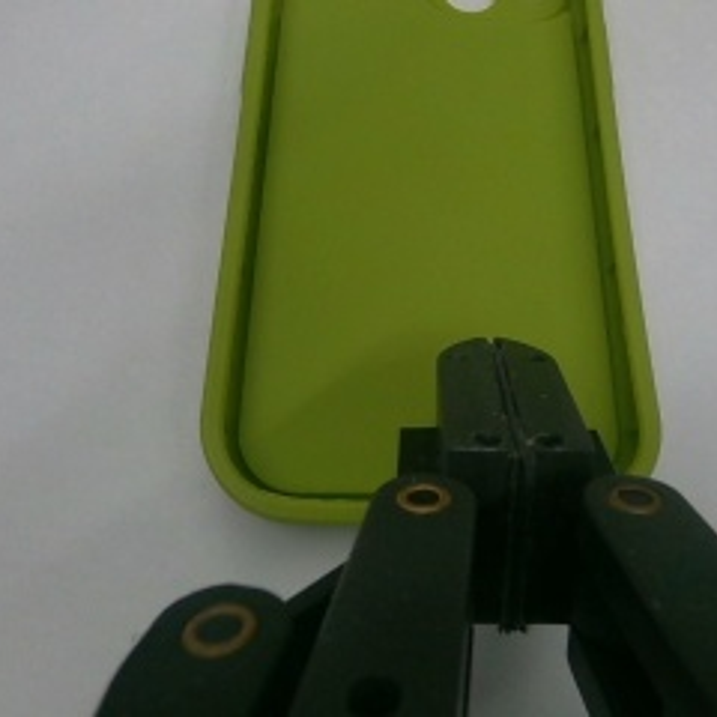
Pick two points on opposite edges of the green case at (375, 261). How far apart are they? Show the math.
True size ≈ 7.8 cm
Opposite edges: (222, 261), (631, 261)
Size in pixels = 631 − 222 = 409 px
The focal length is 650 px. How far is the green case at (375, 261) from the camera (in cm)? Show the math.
Depth = focal length × true size / size in pixels = 650 × 7.8 / 409 = 12.4 cm
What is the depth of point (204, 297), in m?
0.125
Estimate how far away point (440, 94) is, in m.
0.145
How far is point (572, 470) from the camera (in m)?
0.070
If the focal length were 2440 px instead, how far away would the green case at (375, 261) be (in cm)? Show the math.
Depth = focal length × true size / size in pixels = 2440 × 7.8 / 409 = 46.5 cm
